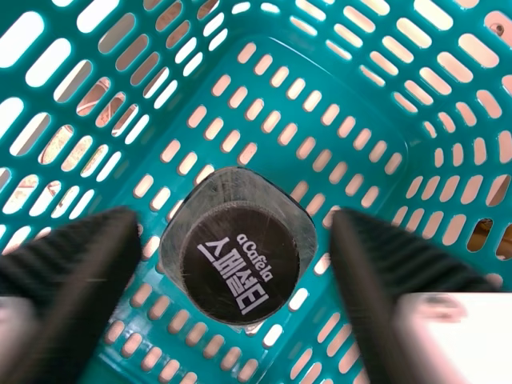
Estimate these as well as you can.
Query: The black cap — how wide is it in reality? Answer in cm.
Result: 3.7
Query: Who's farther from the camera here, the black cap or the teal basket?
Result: teal basket
